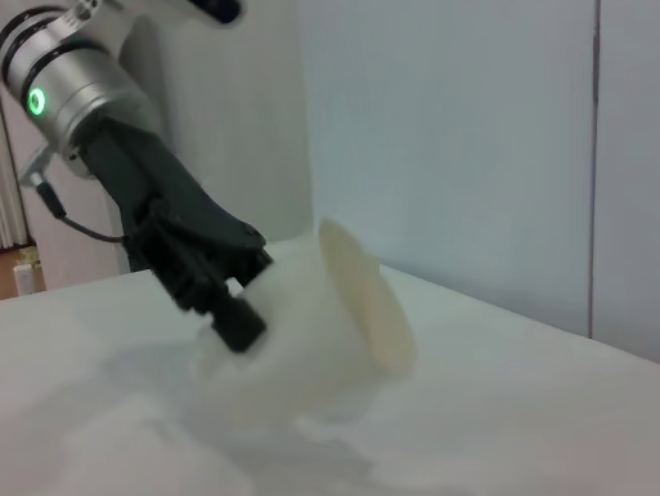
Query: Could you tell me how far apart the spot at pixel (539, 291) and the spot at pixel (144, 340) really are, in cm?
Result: 33.9 cm
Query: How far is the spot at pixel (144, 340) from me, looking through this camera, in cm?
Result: 68.1 cm
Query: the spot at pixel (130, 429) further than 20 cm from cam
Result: Yep
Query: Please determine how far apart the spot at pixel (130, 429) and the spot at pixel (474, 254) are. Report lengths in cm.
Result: 33.9 cm
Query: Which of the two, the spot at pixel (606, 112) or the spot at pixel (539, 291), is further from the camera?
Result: The spot at pixel (539, 291)
